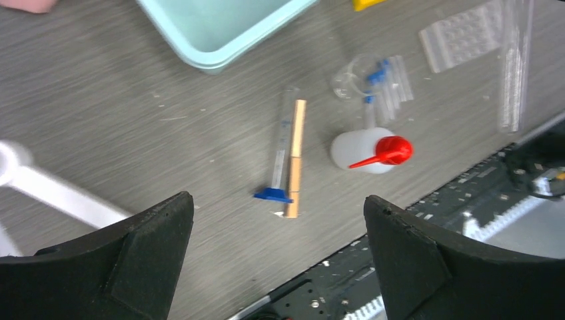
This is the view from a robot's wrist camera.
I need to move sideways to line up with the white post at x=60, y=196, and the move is 0.274m left.
